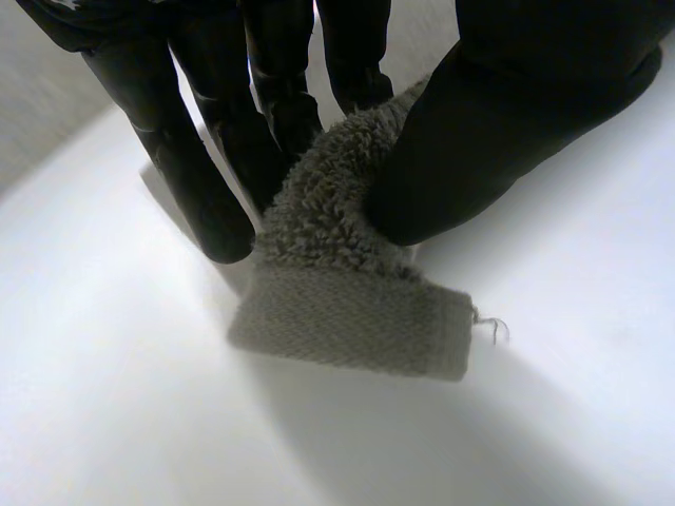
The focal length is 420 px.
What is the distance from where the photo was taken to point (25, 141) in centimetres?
56.2

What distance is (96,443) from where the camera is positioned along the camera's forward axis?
0.220 m

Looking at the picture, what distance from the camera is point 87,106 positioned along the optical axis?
0.585 metres

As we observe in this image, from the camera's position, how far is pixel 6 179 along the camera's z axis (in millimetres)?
568

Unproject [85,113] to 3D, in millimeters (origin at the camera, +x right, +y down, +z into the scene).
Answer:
(-362, -205, 588)

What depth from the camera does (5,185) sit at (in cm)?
56.9

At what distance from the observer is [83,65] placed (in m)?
0.564

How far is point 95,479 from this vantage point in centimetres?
20.7

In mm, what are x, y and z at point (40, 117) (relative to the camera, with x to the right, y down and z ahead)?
(-407, -190, 560)

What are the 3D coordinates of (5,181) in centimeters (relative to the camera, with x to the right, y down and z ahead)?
(-46.1, -10.4, 56.8)

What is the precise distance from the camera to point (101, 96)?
1.935ft

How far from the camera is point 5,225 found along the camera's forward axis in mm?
497
